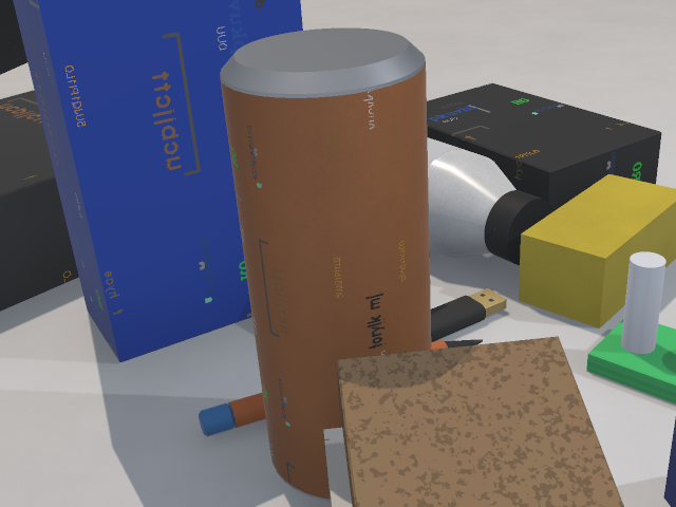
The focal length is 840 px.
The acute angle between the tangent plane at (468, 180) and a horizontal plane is 34 degrees.
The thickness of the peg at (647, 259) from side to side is 1.2 cm.
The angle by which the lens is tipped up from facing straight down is 63 degrees.
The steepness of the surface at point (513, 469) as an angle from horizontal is 16 degrees.
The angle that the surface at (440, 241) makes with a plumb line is 21 degrees.
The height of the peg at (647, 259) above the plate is 3.5 cm.
